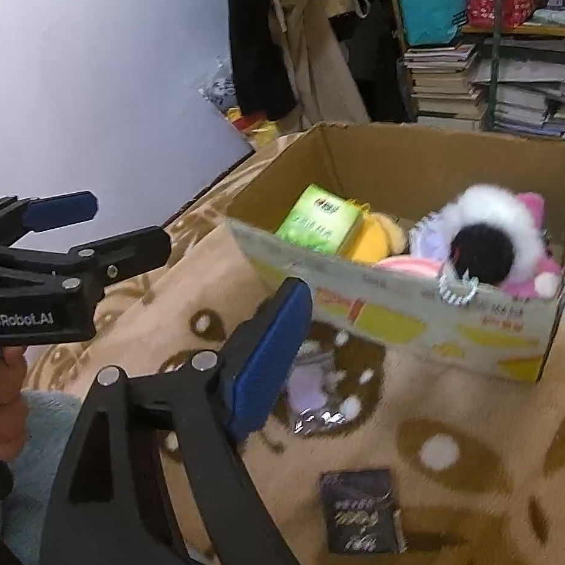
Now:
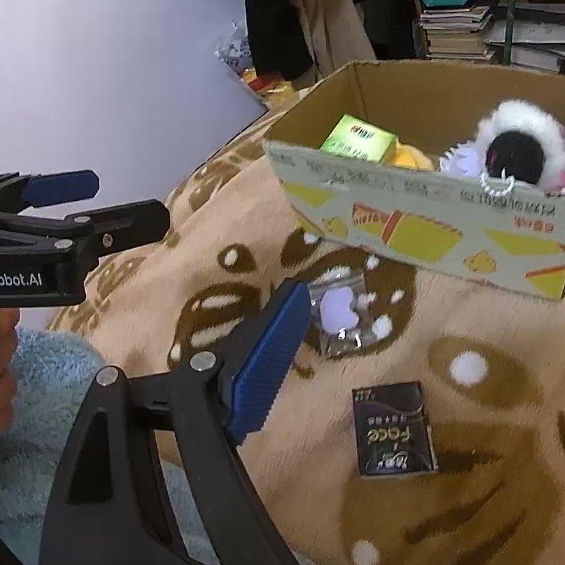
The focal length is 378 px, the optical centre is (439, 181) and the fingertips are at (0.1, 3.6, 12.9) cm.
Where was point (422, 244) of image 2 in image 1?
[389, 329]
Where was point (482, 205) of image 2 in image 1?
[445, 305]
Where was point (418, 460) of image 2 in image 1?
[385, 543]
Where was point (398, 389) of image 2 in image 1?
[366, 474]
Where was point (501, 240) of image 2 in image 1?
[468, 333]
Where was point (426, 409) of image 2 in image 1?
[394, 494]
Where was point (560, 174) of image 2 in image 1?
[532, 267]
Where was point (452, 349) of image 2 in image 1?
[421, 433]
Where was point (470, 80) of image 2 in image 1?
[443, 147]
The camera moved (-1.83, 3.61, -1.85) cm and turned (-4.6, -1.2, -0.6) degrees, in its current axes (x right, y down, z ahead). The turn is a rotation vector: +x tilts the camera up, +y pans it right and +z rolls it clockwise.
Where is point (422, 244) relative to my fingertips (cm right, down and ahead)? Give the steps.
Match in image 1: (389, 329)
Lens distortion: too large to triangulate
Depth by eye ~ 27.3 cm
Right of the camera = (x - centre x) * depth / focal length = (422 - 439) * 27.3 / 378 = -1.2 cm
Down from the camera = (y - centre y) * depth / focal length = (244 - 181) * 27.3 / 378 = 4.5 cm
From the fingertips = (right, down, depth) - fingertips = (-1.2, 4.5, 27.3) - (0.1, 3.6, 12.9) = (-1.3, 0.9, 14.4) cm
Between the fingers? no
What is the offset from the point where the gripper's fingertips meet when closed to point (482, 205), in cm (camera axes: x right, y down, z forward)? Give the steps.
Match in image 1: (445, 305)
Lens distortion: small
Without the rotation = (445, 305) rotated by (4.6, 1.2, 0.6) degrees = (452, 272)
Shift in y = 272 - 205 = 67 px
Pixels from centre = 272 - 181 = 91 px
Depth = (focal length * move down - pixels from centre * move ahead) / shift = (378 * 3.61 - 91 * (-1.85)) / 67 = (1364.58 - (-168.35)) / 67 = 1532.93 / 67 = 22.9 cm
Right of the camera = (x - centre x) * depth / focal length = (482 - 439) * 22.9 / 378 = 2.6 cm
Down from the camera = (y - centre y) * depth / focal length = (205 - 181) * 22.9 / 378 = 1.5 cm
From the fingertips = (right, down, depth) - fingertips = (2.6, 1.5, 22.9) - (0.1, 3.6, 12.9) = (2.5, -2.1, 10.0) cm
Between the fingers? no
